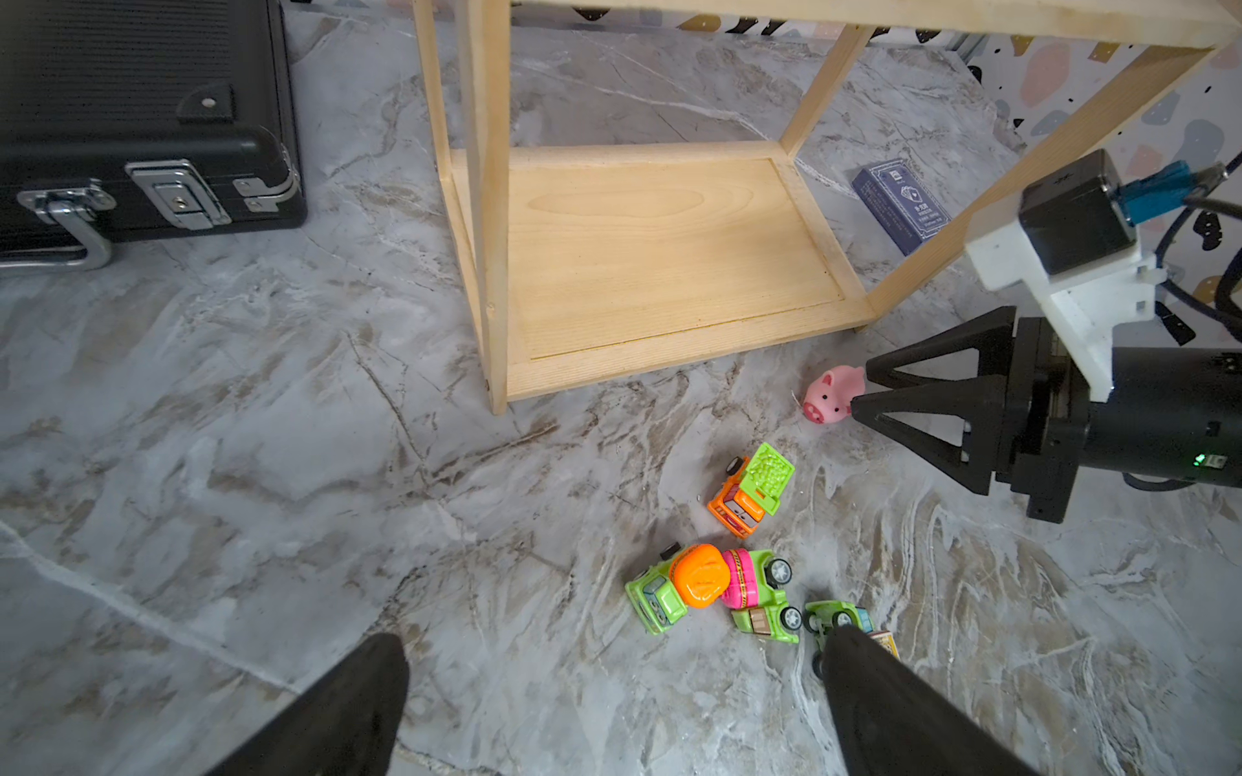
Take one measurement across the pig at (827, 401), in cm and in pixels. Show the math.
Real span ≈ 4.6 cm
Edges: (814, 422), (852, 367)
Apparent span = √((852 − 814)² + (422 − 367)²) = 67 px
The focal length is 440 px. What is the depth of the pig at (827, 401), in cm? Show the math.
Depth = focal length × real span ÷ apparent span = 440 × 4.6 ÷ 67 = 30.2 cm
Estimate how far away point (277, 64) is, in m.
0.282
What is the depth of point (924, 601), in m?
0.287
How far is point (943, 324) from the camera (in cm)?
39.0
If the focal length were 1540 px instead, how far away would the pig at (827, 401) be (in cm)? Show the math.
Depth = focal length × real span ÷ apparent span = 1540 × 4.6 ÷ 67 = 105.7 cm
